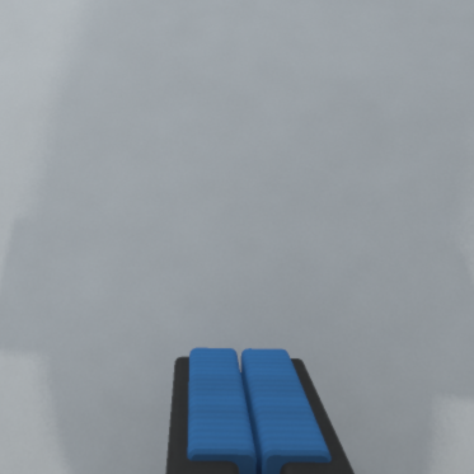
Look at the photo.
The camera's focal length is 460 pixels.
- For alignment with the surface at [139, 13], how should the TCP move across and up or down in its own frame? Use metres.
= 0.035 to the left; 0.105 up
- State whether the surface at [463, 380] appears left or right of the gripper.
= right
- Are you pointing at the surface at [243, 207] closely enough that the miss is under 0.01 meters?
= no
